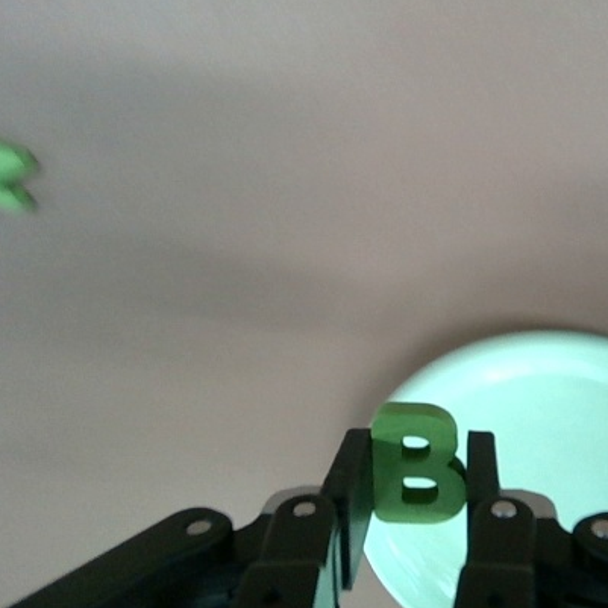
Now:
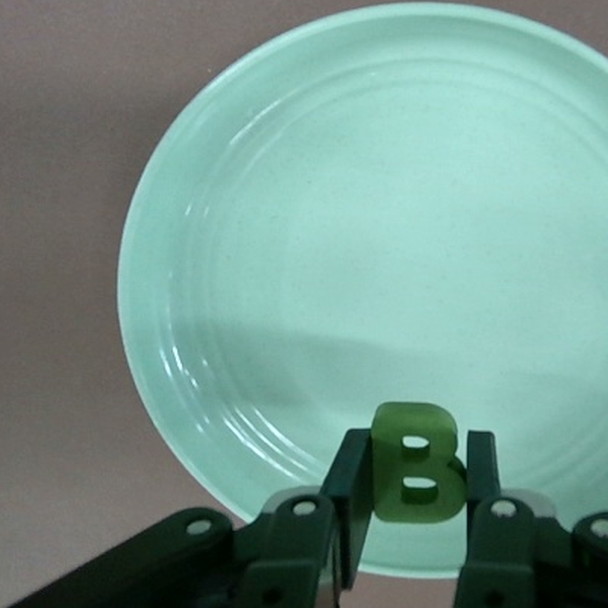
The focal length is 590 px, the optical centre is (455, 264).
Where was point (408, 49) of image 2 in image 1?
[544, 353]
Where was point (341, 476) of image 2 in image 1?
on the gripper
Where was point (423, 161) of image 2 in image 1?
[547, 406]
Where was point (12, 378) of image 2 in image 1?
hidden
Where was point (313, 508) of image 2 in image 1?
on the gripper
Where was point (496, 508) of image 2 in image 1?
on the gripper
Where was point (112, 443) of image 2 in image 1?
hidden
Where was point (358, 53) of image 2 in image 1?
[513, 355]
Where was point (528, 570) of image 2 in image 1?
on the gripper
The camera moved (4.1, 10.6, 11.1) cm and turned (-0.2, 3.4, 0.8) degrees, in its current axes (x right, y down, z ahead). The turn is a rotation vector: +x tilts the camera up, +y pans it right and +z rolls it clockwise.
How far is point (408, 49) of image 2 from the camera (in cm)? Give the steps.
In image 1: (544, 353)
Lens distortion: small
Without the rotation = (544, 353) rotated by (0.2, -3.4, -0.8) degrees = (510, 349)
Shift in y = 349 − 49 = 300 px
Pixels from centre = 349 − 264 = 85 px
Depth = (focal length × move down − pixels from centre × move ahead) ÷ shift = (590 × 10.6 − 85 × 11.1) ÷ 300 = (6254 − 943.5) ÷ 300 = 5310.5 ÷ 300 = 17.7 cm
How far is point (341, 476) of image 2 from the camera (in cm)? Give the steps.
In image 1: it moves with the camera, so can't triangulate
Depth ≈ 13.5 cm
